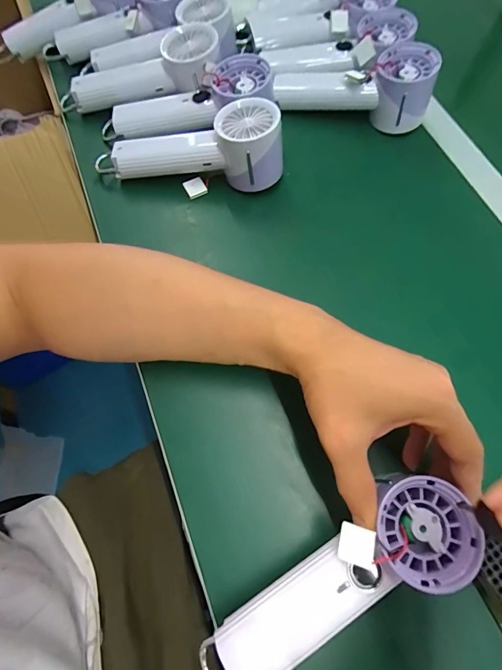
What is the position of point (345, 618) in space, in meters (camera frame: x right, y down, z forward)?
(0.057, 0.172, 0.218)

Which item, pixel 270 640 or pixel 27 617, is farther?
pixel 27 617

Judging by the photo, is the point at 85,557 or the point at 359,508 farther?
the point at 85,557

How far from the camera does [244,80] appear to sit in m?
0.374

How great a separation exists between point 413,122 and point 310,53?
14.4cm

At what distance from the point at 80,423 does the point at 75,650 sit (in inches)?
30.56

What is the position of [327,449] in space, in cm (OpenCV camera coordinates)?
(4.7, 7.0, 22.0)

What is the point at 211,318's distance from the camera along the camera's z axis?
0.817 ft

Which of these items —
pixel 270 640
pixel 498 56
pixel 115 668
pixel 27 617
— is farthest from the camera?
pixel 498 56

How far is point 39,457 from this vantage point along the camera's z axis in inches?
39.64

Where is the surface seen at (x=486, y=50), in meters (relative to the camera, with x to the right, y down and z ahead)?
(0.503, -0.609, 0.768)

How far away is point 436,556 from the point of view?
8.71 inches

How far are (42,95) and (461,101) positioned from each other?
2.932 feet

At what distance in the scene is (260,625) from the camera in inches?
8.59

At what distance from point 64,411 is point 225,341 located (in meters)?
0.929

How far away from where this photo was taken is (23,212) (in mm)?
486

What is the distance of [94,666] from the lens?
338 mm

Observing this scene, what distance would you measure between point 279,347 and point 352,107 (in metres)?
0.328

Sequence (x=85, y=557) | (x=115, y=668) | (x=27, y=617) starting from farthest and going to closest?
(x=85, y=557), (x=115, y=668), (x=27, y=617)

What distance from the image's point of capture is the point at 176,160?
1.194ft

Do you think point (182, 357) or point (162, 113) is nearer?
point (182, 357)

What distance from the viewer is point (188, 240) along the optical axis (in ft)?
1.235

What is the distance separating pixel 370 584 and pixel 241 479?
111 millimetres
